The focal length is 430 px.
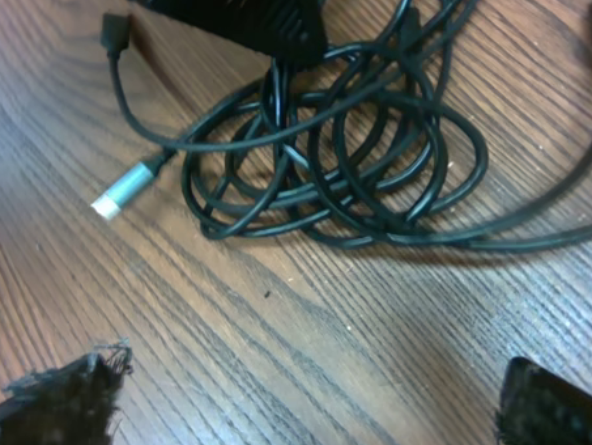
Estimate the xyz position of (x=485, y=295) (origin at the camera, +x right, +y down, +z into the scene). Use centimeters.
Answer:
(7.3, 2.8, 16.1)

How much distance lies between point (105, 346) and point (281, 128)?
0.133m

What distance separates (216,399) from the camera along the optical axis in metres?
0.184

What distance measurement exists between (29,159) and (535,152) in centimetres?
26.7

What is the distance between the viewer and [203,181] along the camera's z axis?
212mm

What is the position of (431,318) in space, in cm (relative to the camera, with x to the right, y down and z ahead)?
(5.4, 3.8, 16.5)

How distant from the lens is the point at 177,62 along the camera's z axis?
0.236 m

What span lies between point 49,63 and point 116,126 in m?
0.077

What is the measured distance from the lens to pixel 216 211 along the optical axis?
0.675ft

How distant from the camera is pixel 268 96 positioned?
197 mm

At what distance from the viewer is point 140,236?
216 mm

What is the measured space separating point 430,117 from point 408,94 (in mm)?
14

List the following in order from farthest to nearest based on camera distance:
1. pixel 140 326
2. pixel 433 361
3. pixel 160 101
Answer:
pixel 160 101 → pixel 140 326 → pixel 433 361

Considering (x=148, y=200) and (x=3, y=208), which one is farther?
(x=3, y=208)

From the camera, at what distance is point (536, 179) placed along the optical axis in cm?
16.5

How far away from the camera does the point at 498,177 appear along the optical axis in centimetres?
17.0

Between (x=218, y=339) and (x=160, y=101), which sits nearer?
(x=218, y=339)

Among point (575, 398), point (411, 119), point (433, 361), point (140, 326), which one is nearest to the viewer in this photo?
point (575, 398)

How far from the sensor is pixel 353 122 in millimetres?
195

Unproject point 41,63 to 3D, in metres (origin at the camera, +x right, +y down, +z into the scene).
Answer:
(-0.159, -0.099, 0.270)

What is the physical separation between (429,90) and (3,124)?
0.253 meters

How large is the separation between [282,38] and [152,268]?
122mm
